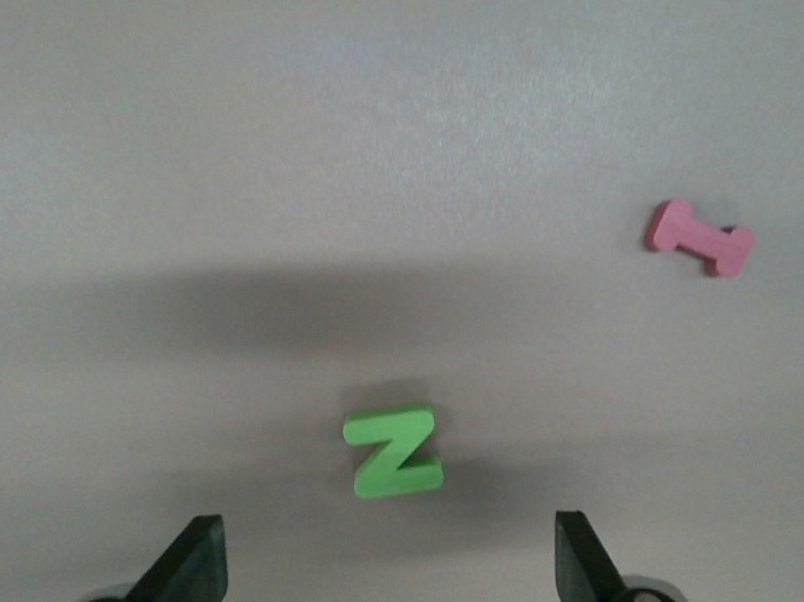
Reaching the small green foam letter at column 391, row 472 means the fingers travel 0 cm left, 0 cm up and 3 cm forward.
